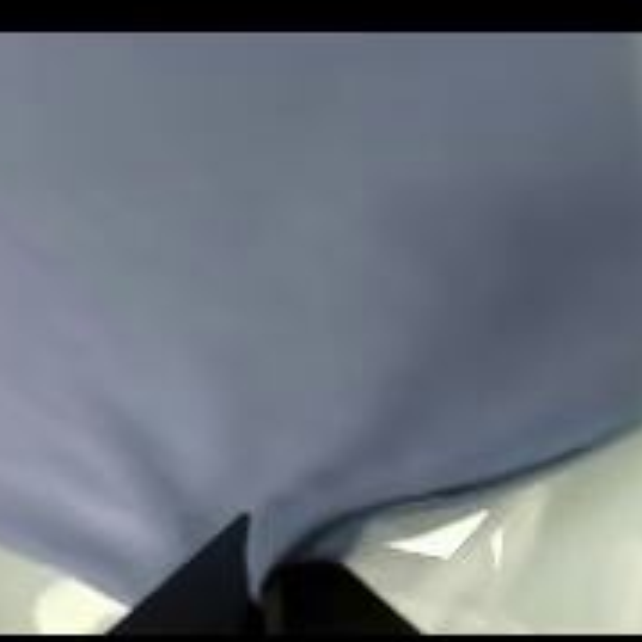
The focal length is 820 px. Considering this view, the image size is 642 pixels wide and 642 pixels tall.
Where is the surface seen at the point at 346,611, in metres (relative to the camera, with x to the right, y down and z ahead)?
(0.004, 0.049, 0.136)

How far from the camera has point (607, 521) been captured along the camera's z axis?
17.7cm

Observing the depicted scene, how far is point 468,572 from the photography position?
20.7cm

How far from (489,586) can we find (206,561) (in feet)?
0.267

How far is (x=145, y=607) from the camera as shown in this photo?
13.5 cm

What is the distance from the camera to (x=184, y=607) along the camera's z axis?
13.5cm

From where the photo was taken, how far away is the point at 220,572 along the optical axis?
153 millimetres

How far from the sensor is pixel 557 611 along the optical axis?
0.637 feet

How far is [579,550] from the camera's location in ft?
0.604

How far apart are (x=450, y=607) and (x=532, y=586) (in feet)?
0.094

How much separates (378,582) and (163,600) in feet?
0.340

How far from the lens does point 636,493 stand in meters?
0.171

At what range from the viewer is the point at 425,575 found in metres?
0.217

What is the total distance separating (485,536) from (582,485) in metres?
0.031

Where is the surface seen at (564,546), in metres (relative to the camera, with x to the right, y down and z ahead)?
(0.054, 0.051, 0.186)

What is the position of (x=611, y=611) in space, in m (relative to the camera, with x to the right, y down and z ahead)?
(0.064, 0.065, 0.185)
